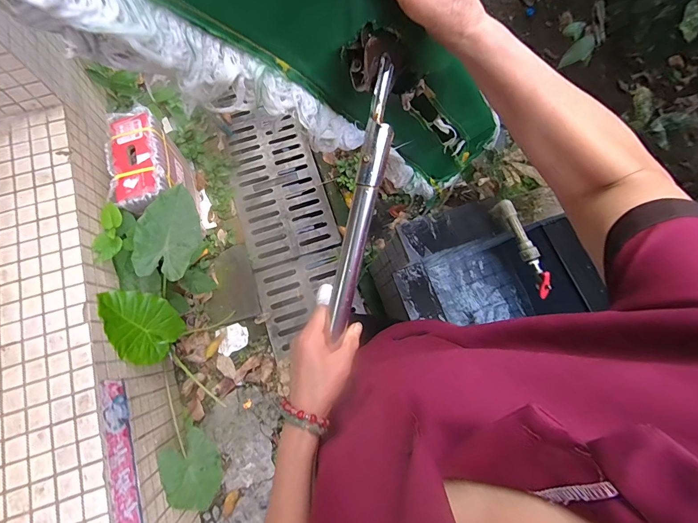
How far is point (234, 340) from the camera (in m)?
1.314
